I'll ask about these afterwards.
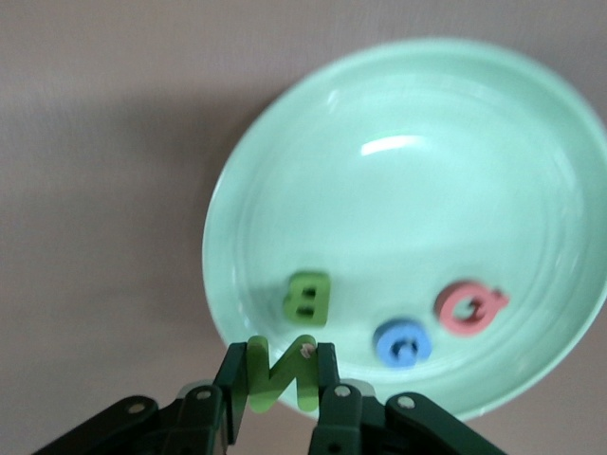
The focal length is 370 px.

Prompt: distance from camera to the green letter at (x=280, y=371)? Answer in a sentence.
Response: The distance from the camera to the green letter at (x=280, y=371) comes out to 5.9 inches.

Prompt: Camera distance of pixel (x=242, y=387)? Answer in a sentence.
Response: Pixel (x=242, y=387) is at a depth of 5.6 inches.

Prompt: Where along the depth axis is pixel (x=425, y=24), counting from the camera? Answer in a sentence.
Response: Seen from the camera, pixel (x=425, y=24) lies at a depth of 6.4 inches.

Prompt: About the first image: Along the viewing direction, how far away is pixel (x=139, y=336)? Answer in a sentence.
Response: Pixel (x=139, y=336) is at a depth of 8.4 inches.

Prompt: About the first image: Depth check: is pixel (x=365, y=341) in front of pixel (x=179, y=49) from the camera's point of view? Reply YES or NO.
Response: NO

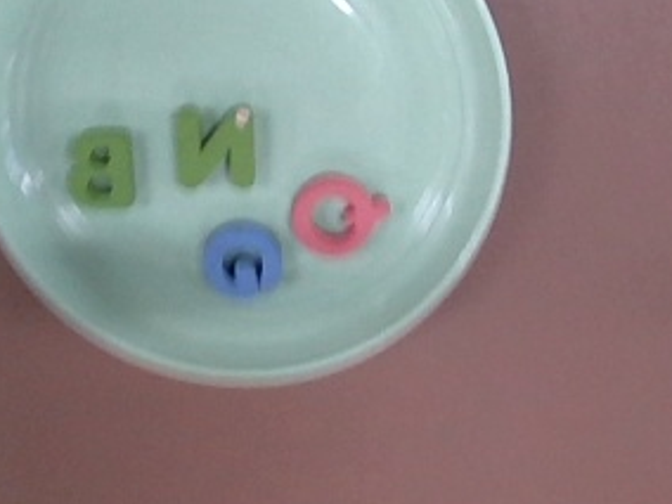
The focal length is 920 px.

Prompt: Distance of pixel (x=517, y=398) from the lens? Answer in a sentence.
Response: Pixel (x=517, y=398) appears at a camera distance of 15.7 inches.

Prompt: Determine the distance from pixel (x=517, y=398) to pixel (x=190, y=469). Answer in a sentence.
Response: A string stretched from pixel (x=517, y=398) to pixel (x=190, y=469) would measure 5.8 inches.

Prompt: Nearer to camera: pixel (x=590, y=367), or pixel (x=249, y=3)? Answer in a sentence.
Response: Comparing how far pixel (x=590, y=367) and pixel (x=249, y=3) are from the camera, the nearer is pixel (x=249, y=3).

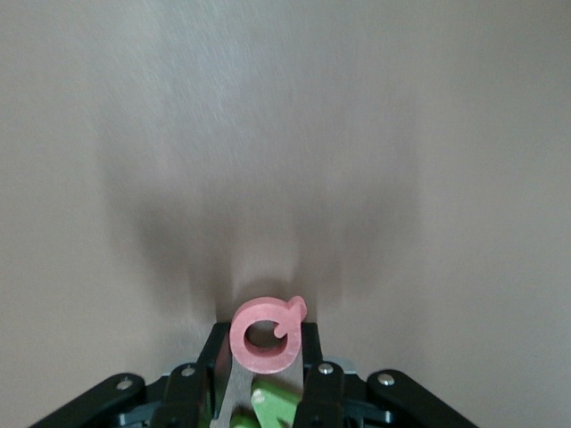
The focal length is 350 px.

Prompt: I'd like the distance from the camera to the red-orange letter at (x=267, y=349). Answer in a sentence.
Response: The range from the camera to the red-orange letter at (x=267, y=349) is 6.1 inches.

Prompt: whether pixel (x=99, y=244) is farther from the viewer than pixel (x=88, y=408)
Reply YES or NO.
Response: YES

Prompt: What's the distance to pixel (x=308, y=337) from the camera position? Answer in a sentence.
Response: The distance from the camera to pixel (x=308, y=337) is 5.5 inches.

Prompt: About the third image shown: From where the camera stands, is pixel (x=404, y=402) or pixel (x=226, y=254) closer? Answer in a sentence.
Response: Of pixel (x=404, y=402) and pixel (x=226, y=254), the lower depth value goes to pixel (x=404, y=402).

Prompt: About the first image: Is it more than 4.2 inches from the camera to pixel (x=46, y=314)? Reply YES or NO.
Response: YES

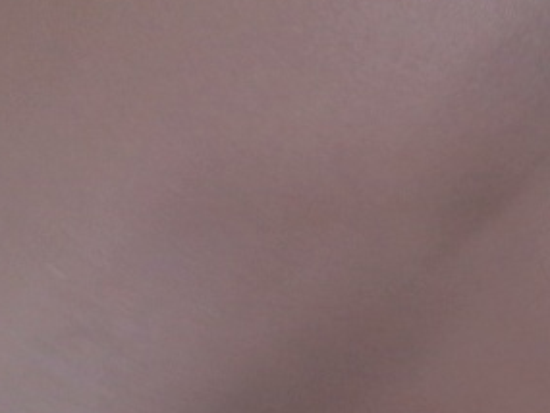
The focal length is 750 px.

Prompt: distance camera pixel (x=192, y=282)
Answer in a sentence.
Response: From where the picture was taken, pixel (x=192, y=282) is about 10.8 inches away.

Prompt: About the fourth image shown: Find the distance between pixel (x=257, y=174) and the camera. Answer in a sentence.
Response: The distance from the camera to pixel (x=257, y=174) is 10.4 inches.

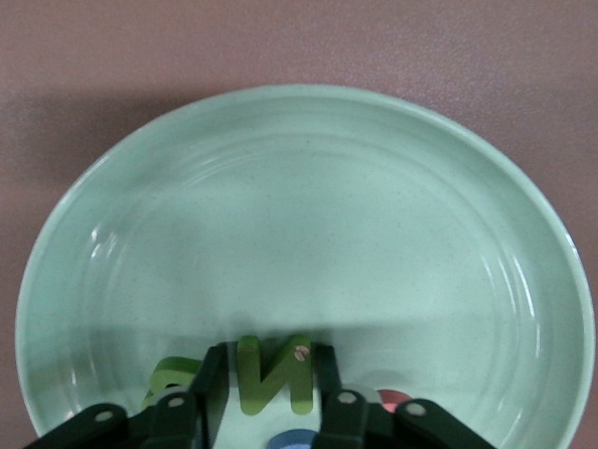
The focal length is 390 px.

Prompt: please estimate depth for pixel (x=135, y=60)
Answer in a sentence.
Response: Seen from the camera, pixel (x=135, y=60) lies at a depth of 5.2 inches.

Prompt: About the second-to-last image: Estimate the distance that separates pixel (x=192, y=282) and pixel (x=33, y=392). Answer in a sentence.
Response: distance from pixel (x=192, y=282) to pixel (x=33, y=392) is roughly 3.0 inches

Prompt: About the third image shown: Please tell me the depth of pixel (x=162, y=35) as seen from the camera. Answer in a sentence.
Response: From where the picture was taken, pixel (x=162, y=35) is about 5.7 inches away.

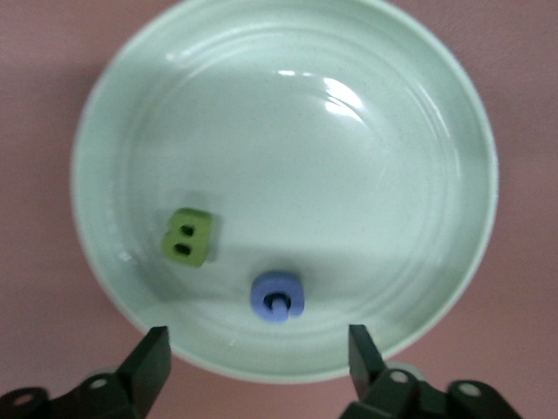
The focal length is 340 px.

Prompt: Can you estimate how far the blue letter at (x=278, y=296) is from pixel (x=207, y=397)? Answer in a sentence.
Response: In the real scene, pixel (x=207, y=397) and the blue letter at (x=278, y=296) are separated by 3.9 inches, point to point.

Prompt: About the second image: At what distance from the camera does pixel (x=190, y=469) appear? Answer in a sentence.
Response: The estimated depth of pixel (x=190, y=469) from the camera is 16.0 inches.

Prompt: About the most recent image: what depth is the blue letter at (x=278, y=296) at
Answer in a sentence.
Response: The blue letter at (x=278, y=296) lies at roughly 7.8 inches from the camera.

